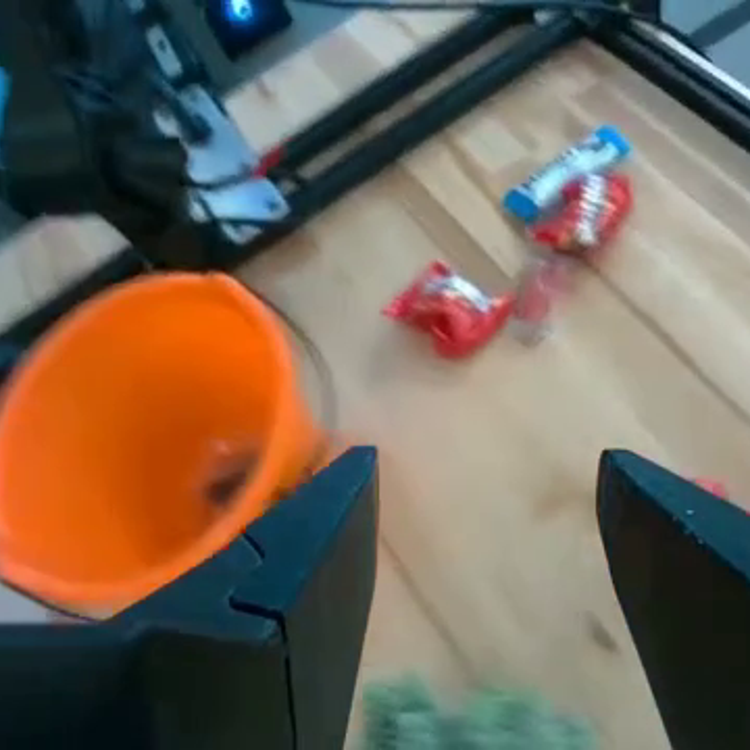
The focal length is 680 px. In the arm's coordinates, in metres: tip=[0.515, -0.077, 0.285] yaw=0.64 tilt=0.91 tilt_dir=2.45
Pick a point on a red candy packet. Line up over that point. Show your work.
Red candy packet: at (442, 305)
Going straight down, the gripper lands at: (617, 667)
Offset right in the picture ≈ -0.082 m
Offset up in the picture ≈ 0.211 m
Picture right, in the arm's axes = (cos(yaw), sin(yaw)) = (cos(0.64), sin(0.64)) = (0.802, 0.597)
Picture up, in the arm's axes = (-sin(yaw), cos(yaw)) = (-0.597, 0.802)
Move = offset right × picture right + offset up × picture up = -0.082 × (0.802, 0.597) + 0.211 × (-0.597, 0.802) = (-0.192, 0.120) m
Target = tip + move = (0.515, -0.077) + (-0.192, 0.120) = (0.323, 0.043) m
Distance to move = √((-0.192)² + 0.120²) = 0.226 m
Lined up to begin with (within 0.02 m)? 0.226 ≥ 0.02, so no
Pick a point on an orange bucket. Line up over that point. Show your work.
Orange bucket: at (151, 392)
Going straight down, the gripper lands at: (617, 667)
Offset right in the picture ≈ -0.243 m
Offset up in the picture ≈ 0.144 m
Picture right, in the arm's axes = (cos(yaw), sin(yaw)) = (cos(0.64), sin(0.64)) = (0.802, 0.597)
Picture up, in the arm's axes = (-sin(yaw), cos(yaw)) = (-0.597, 0.802)
Move = offset right × picture right + offset up × picture up = -0.243 × (0.802, 0.597) + 0.144 × (-0.597, 0.802) = (-0.281, -0.030) m
Target = tip + move = (0.515, -0.077) + (-0.281, -0.030) = (0.234, -0.107) m
Distance to move = √((-0.281)² + (-0.030)²) = 0.283 m
Lined up to begin with (within 0.02 m)? 0.283 ≥ 0.02, so no
